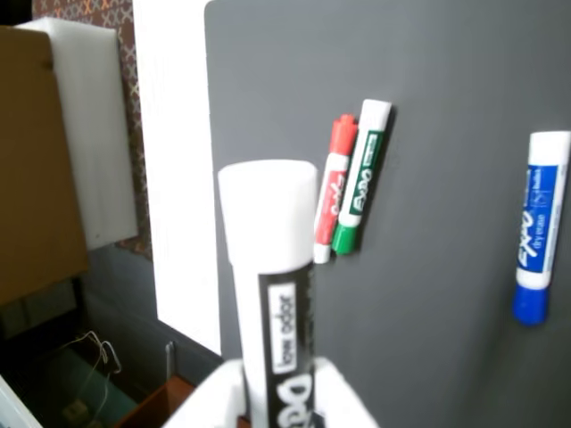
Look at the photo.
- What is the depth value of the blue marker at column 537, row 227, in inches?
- The blue marker at column 537, row 227 lies at roughly 7.1 in from the camera.
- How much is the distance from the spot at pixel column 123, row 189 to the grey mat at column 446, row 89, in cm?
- Going straight from the spot at pixel column 123, row 189 to the grey mat at column 446, row 89 covers 65.8 cm.
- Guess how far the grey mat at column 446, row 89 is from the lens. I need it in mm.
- The camera is separated from the grey mat at column 446, row 89 by 202 mm.
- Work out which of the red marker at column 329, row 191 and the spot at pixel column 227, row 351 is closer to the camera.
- Of the two, the red marker at column 329, row 191 and the spot at pixel column 227, row 351, the one nearest the camera is the red marker at column 329, row 191.
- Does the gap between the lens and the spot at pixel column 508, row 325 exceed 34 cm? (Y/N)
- N
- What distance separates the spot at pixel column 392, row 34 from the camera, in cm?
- In camera coordinates, the spot at pixel column 392, row 34 has a depth of 21.1 cm.
